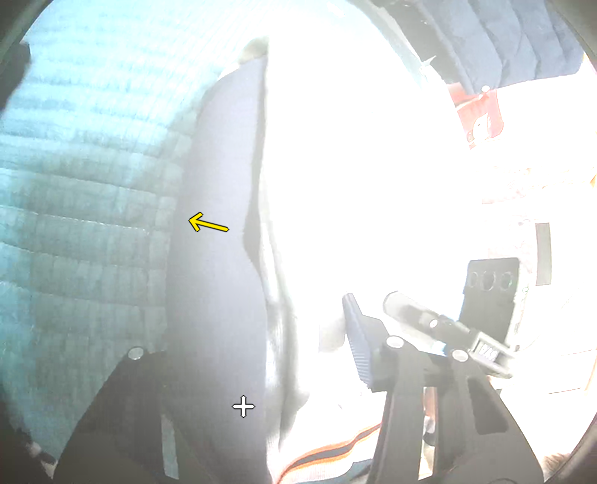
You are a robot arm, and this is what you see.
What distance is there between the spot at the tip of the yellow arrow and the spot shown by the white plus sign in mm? ~61 millimeters.
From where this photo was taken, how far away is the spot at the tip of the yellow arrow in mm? ~66 millimeters.
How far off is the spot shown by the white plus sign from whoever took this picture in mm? ~54 millimeters.
